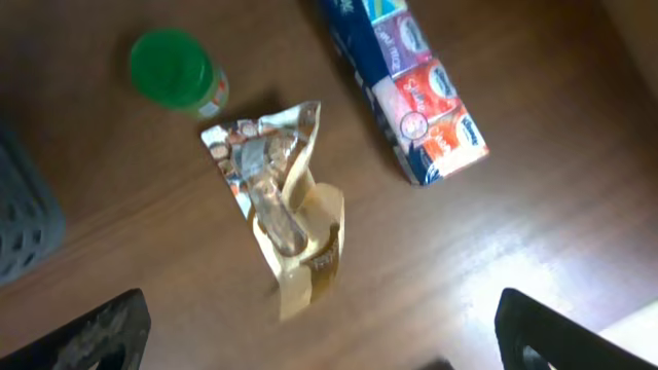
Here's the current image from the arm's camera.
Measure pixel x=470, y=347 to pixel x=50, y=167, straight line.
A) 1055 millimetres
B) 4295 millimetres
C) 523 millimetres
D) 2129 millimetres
C
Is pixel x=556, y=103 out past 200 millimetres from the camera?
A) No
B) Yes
B
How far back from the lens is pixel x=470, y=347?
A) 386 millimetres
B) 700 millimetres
A
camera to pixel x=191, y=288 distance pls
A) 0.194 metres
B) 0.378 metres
B
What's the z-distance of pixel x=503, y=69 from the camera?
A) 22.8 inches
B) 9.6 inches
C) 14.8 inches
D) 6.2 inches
C
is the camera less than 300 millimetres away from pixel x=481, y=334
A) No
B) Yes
A
